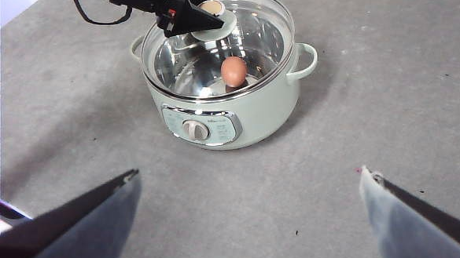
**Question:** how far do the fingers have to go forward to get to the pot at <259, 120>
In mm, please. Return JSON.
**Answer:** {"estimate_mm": 366}

